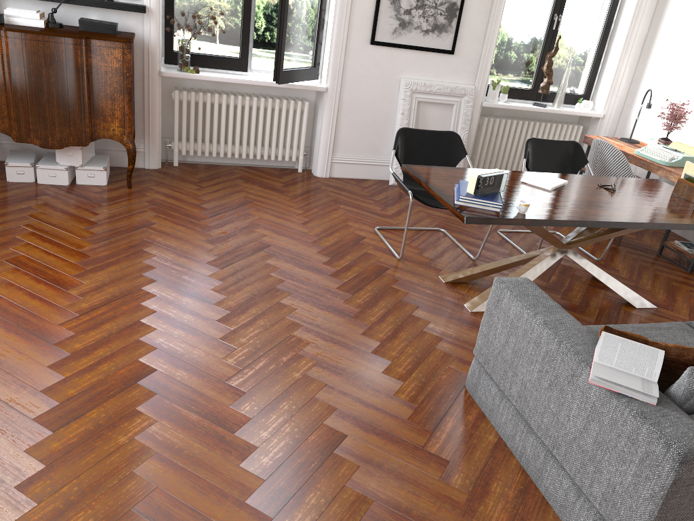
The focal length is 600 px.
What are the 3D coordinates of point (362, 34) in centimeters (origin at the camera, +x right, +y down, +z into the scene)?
(15, -227, 572)

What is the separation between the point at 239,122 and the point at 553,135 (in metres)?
3.63

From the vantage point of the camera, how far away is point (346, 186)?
19.9 ft

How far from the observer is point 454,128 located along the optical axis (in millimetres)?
6308

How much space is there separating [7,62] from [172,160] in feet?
6.14

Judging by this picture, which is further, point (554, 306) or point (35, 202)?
point (35, 202)

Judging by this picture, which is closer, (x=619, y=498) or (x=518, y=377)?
(x=619, y=498)

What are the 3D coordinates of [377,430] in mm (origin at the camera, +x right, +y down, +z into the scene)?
(138, 718, 2753)

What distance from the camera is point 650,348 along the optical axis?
2.24m

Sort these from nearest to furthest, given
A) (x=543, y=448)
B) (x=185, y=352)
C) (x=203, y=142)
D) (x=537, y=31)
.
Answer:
(x=543, y=448) → (x=185, y=352) → (x=203, y=142) → (x=537, y=31)

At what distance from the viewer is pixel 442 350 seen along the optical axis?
11.4ft

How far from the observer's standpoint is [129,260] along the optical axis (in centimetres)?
395

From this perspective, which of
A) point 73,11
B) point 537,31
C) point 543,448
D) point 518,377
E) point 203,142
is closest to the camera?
point 543,448

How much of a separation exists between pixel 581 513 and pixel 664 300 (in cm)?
279

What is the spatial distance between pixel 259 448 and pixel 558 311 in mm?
1422

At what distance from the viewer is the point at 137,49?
17.2ft

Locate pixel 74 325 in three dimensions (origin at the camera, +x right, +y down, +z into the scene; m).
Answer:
(-1.44, 0.28, 3.18)

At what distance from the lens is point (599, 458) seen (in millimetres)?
2204

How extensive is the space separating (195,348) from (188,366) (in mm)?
166

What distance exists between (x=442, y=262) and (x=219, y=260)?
1685 millimetres

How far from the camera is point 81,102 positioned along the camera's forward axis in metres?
4.69

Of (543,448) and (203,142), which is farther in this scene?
(203,142)

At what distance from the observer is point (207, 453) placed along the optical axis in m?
2.48
